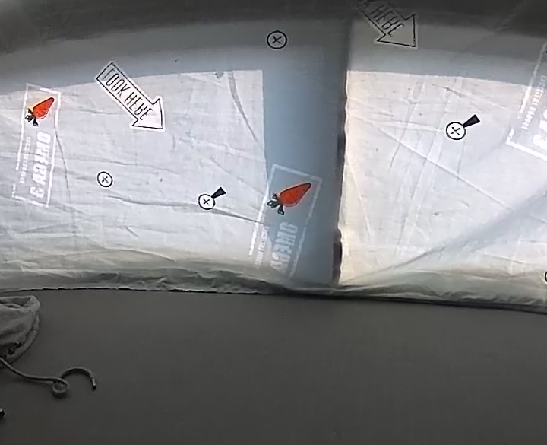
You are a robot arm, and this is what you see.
estimated depth of pixel 384,140: 838 mm
pixel 30,58 observed depth: 917 mm
estimated 3D distance, pixel 30,58 to pixel 495,159: 796 mm
pixel 163,200 z distance from camera: 949 mm
sensor-to-pixel 535,255 distance: 859 mm
pixel 232,153 distance to camera: 897 mm
d(pixel 532,266, pixel 232,153): 520 mm
spatial distance pixel 163,200 to pixel 384,140: 375 mm
